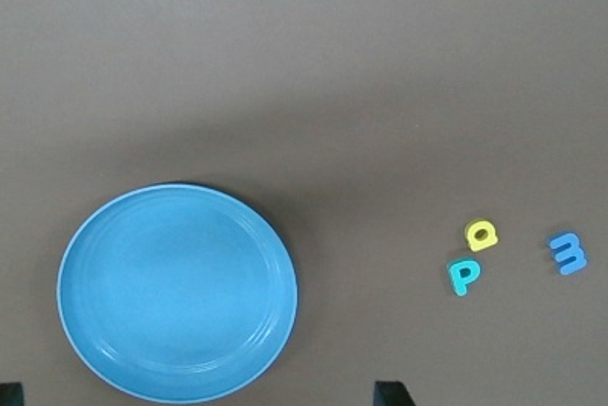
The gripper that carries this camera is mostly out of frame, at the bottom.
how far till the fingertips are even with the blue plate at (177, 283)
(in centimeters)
Measured along the approach axis, the fingertips are short of the blue plate at (177, 283) by 34 cm.

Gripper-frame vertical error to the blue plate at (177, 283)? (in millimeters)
The up/down move of the end effector in its own frame that lines it up with the blue plate at (177, 283) is 62 mm down.

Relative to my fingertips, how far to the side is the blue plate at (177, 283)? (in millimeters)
The horizontal offset in the image from the tool tip to the blue plate at (177, 283) is 42 mm left.

